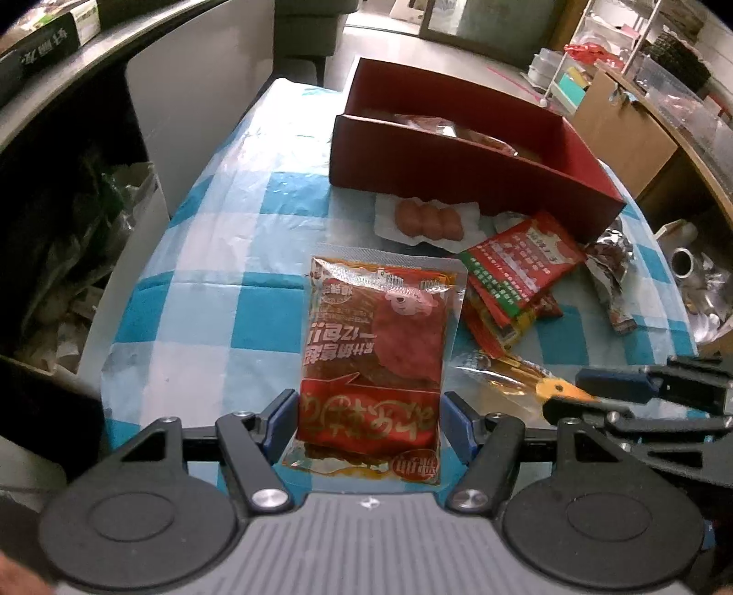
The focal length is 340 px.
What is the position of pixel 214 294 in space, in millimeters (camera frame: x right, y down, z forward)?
(-105, -16, 216)

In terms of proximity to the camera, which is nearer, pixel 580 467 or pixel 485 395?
pixel 580 467

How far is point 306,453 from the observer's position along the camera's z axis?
14.1 centimetres

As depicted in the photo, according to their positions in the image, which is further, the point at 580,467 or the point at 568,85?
the point at 568,85

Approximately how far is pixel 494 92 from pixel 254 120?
29.0cm

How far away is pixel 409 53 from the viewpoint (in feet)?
3.974

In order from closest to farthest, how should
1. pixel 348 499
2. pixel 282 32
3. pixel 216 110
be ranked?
pixel 348 499 → pixel 216 110 → pixel 282 32

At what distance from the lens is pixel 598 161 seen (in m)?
0.290

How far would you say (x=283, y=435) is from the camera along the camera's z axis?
117 millimetres

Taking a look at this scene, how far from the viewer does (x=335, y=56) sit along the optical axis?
1.073 meters

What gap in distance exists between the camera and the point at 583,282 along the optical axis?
28.2cm

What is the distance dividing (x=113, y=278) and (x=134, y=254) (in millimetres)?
45

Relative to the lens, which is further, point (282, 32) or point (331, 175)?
point (282, 32)

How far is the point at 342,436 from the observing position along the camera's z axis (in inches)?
5.59

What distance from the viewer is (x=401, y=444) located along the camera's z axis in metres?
0.142

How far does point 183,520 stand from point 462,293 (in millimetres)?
150

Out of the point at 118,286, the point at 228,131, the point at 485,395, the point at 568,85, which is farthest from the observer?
the point at 568,85

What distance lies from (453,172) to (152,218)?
331 mm

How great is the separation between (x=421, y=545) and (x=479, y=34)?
216.9 centimetres

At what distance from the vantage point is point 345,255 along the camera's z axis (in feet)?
0.545

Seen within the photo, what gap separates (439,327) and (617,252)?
0.922 ft

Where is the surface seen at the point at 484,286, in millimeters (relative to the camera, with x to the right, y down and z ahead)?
(78, -21, 220)

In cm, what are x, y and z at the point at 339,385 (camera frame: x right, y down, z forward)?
(-1.3, 3.0, 14.7)
